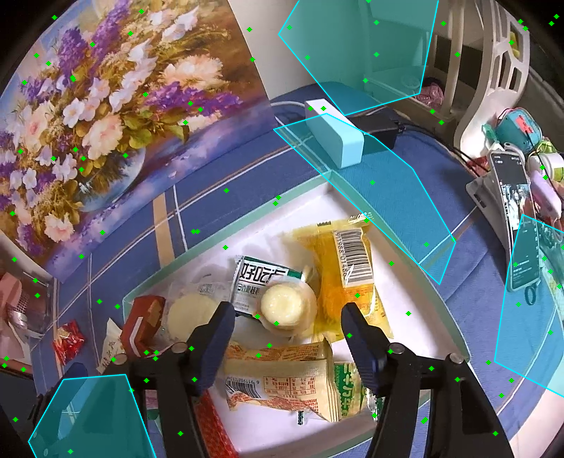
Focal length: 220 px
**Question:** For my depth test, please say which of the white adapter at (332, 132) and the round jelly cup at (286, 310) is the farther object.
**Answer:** white adapter

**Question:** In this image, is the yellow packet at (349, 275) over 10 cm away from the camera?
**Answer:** Yes.

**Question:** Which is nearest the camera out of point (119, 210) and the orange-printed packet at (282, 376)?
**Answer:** orange-printed packet at (282, 376)

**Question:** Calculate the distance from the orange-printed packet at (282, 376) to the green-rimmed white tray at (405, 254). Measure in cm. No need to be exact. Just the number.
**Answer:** 14

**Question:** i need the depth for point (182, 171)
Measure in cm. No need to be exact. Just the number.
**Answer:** 30

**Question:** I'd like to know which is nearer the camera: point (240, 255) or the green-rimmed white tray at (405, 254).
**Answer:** green-rimmed white tray at (405, 254)

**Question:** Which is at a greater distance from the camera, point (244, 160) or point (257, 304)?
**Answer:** point (244, 160)

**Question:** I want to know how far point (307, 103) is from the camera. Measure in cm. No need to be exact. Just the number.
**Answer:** 25

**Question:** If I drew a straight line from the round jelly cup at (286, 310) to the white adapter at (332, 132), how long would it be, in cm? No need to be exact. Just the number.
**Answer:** 20

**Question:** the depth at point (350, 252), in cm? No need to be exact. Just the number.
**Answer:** 15

